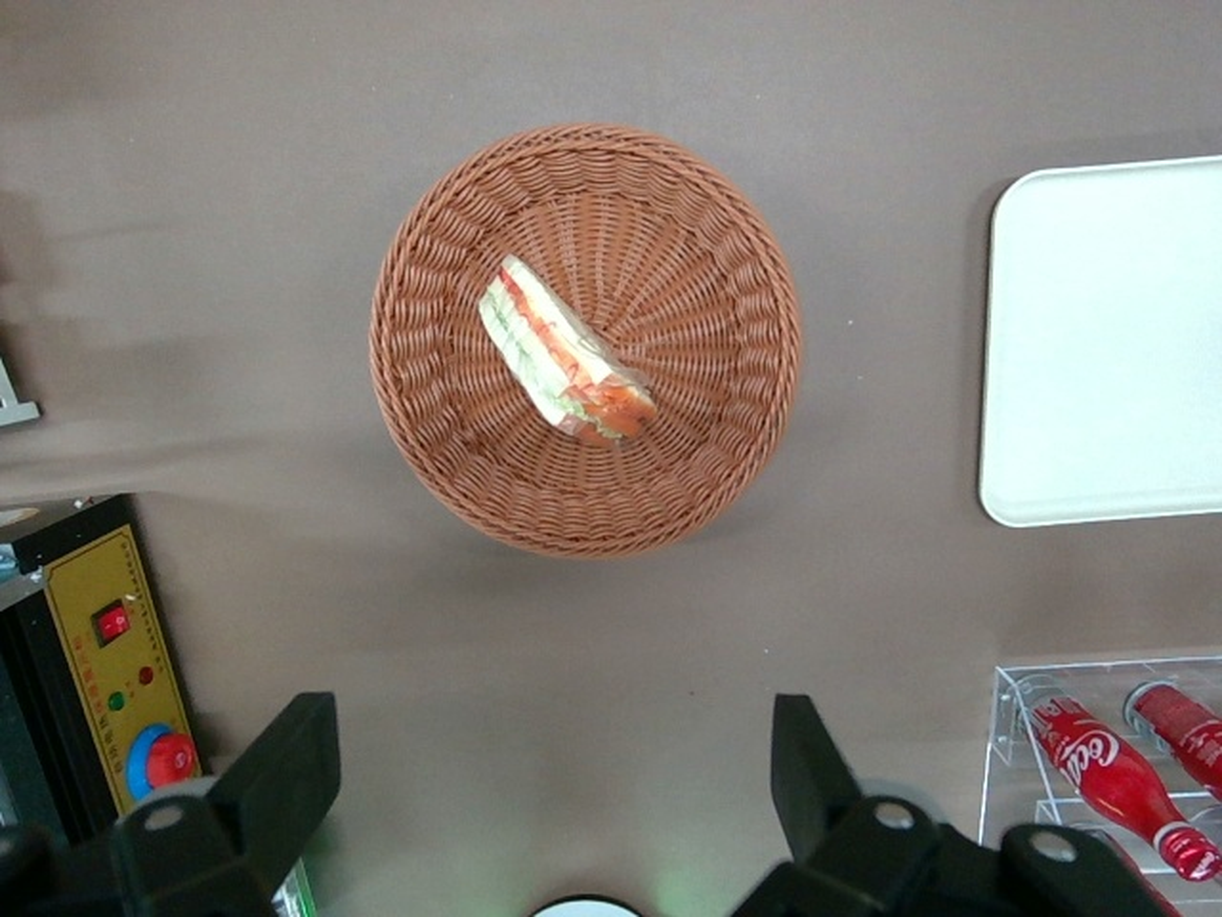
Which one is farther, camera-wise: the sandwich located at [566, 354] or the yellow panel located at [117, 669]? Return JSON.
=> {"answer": "yellow panel"}
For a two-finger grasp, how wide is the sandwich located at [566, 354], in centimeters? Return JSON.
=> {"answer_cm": 5.5}
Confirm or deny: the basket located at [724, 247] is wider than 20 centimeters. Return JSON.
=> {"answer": true}
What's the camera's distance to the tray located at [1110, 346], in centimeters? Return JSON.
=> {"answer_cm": 55.6}
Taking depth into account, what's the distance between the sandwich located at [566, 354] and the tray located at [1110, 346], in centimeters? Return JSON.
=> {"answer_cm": 41.6}
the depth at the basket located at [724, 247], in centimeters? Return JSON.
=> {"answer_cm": 51.1}
